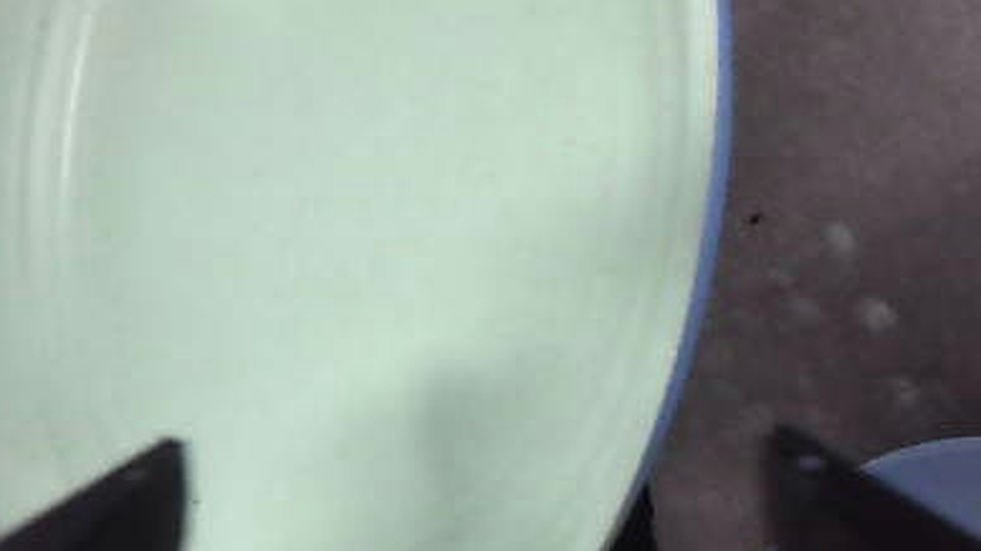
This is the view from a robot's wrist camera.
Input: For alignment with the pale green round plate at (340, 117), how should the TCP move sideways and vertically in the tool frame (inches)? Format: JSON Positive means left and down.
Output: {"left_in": 0.9, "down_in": -1.0}
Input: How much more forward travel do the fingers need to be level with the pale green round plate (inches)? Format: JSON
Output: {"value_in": 2.7}
